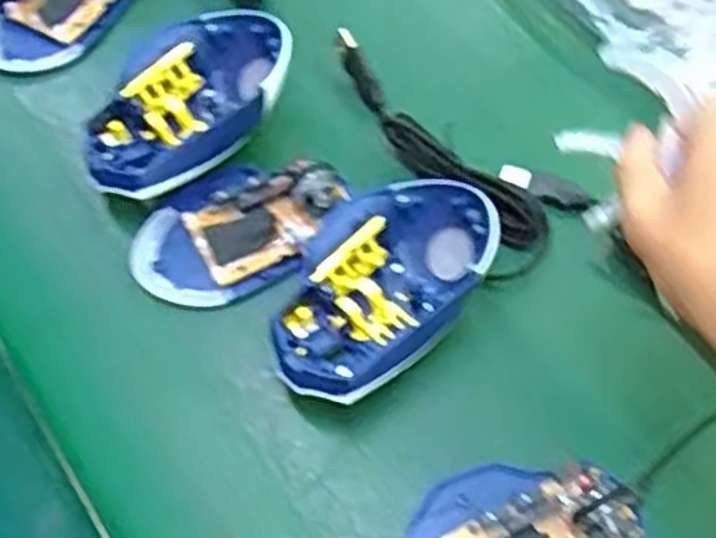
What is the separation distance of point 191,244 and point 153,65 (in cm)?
9.8

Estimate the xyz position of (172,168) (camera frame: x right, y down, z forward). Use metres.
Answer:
(-0.091, -0.049, 0.453)

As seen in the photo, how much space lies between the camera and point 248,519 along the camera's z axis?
0.390 metres

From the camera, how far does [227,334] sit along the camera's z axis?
1.427ft

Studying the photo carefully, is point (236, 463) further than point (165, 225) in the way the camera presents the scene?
No

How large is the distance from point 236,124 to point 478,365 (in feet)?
0.558

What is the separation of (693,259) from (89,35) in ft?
1.237

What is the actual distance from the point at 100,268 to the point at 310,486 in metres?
0.159

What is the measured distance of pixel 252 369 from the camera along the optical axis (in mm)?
423

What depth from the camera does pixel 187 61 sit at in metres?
0.489

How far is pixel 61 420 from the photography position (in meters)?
0.422

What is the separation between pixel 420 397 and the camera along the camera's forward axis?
1.394ft

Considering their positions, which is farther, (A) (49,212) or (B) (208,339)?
(A) (49,212)

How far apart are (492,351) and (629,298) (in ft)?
0.249

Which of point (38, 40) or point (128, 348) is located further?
point (38, 40)

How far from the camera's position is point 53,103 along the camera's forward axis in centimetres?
51.9

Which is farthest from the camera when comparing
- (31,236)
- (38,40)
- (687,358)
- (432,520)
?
(38,40)

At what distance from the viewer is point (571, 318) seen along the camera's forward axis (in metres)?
0.450

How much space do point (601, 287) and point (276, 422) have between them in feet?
0.585

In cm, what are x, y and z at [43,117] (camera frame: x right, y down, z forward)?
(-17.2, -8.3, 51.2)

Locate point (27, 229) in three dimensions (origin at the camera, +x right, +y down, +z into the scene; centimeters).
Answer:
(-17.0, -2.0, 47.7)

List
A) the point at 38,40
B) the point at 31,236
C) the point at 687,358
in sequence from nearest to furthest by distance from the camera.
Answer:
the point at 687,358 → the point at 31,236 → the point at 38,40

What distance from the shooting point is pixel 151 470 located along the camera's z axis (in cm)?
40.6
